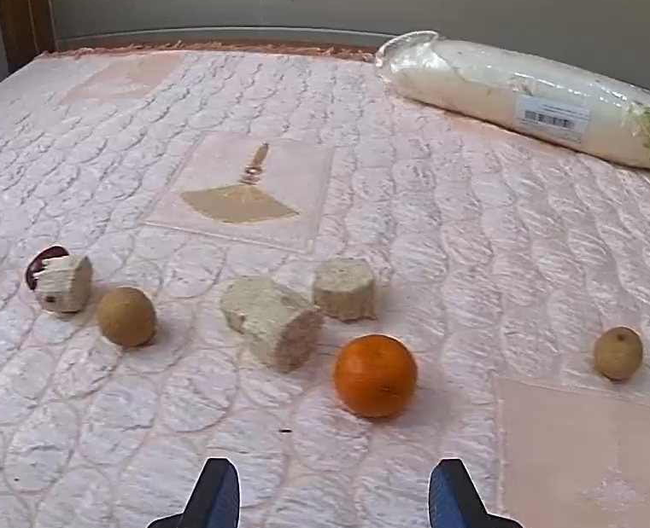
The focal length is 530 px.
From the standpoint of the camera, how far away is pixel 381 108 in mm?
446

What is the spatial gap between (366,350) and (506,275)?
4.54 inches

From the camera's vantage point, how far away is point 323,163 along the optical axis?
14.15 inches

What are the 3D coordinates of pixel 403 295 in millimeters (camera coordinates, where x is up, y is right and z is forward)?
(-15, 38, 255)

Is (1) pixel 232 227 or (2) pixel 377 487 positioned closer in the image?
(2) pixel 377 487

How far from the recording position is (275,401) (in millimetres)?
204

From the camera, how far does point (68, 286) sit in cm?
22.5

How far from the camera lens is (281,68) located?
521 millimetres

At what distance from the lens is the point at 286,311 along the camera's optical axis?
0.205 m

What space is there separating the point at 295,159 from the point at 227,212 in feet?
0.263

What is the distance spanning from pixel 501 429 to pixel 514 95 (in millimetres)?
294

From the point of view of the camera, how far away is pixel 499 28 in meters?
0.649

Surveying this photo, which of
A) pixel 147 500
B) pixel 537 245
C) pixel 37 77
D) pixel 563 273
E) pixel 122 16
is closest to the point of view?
pixel 147 500

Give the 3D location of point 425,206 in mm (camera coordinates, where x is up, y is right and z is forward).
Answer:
(36, 62, 321)

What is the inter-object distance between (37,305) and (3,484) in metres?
0.104

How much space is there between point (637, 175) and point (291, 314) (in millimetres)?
342

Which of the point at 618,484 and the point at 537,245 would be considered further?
the point at 537,245

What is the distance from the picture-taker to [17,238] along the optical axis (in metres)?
0.288

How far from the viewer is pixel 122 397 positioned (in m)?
0.201

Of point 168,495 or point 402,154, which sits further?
point 402,154

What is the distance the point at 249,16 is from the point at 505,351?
0.655 meters

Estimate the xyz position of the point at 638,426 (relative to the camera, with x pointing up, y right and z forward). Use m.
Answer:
(-0.067, 0.139, 0.194)

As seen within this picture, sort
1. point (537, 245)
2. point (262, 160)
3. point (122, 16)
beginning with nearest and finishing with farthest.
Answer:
point (537, 245), point (262, 160), point (122, 16)
